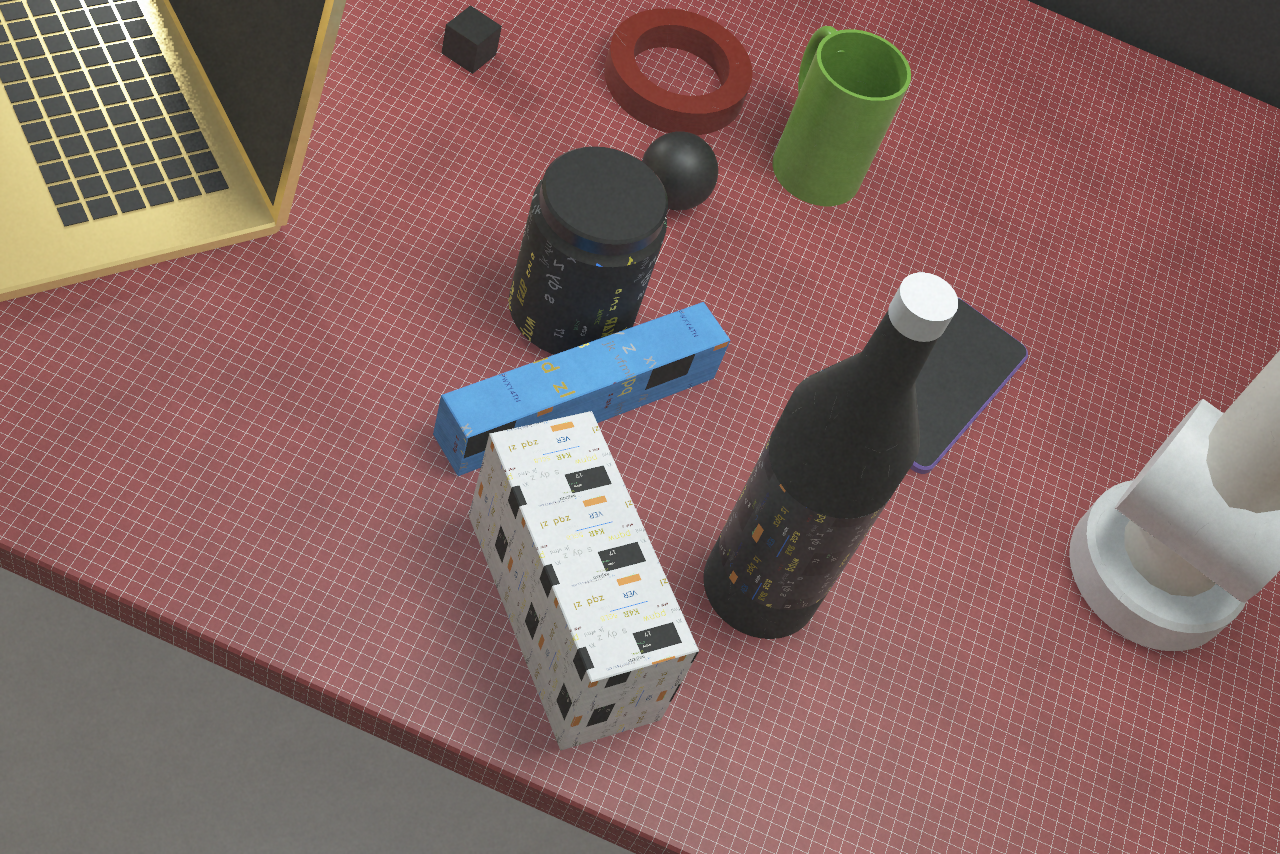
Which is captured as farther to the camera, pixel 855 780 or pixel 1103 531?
pixel 1103 531

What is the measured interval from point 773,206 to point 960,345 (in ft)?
0.577

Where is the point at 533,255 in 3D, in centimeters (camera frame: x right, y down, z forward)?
(-6.8, -11.0, 105.2)

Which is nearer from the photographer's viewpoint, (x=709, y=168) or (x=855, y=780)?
(x=855, y=780)

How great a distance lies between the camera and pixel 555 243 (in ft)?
3.370

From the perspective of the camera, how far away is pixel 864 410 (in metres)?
0.853

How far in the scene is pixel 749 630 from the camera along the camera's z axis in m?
1.021

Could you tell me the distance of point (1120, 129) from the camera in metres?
1.369

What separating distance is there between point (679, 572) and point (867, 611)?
12.5cm

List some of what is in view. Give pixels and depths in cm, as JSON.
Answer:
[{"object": "mug", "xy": [837, 117], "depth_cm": 117.2}]

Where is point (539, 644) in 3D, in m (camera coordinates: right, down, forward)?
(-0.058, 0.126, 0.949)

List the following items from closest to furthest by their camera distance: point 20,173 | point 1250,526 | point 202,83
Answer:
1. point 1250,526
2. point 20,173
3. point 202,83

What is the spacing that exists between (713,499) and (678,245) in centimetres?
21.4

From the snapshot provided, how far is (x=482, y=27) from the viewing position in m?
1.230

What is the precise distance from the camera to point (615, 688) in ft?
2.959

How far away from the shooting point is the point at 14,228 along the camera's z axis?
1.061 metres

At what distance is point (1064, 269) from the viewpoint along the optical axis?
49.76 inches

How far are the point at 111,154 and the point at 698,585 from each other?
491 mm
